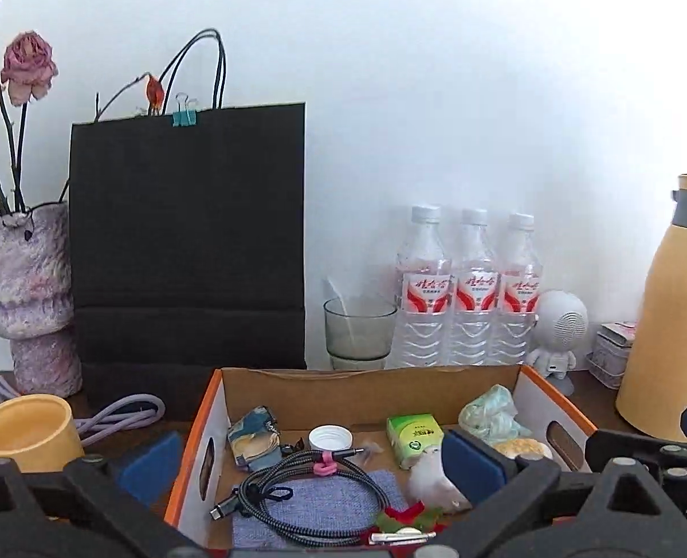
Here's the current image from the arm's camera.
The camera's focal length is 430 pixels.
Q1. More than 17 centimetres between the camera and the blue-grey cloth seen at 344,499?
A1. Yes.

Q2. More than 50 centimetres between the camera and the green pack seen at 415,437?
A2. No.

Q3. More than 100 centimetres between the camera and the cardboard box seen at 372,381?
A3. No.

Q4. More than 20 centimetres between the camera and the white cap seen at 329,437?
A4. Yes.

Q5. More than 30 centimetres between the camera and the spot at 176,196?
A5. Yes.

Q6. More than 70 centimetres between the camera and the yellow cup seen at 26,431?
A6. No.

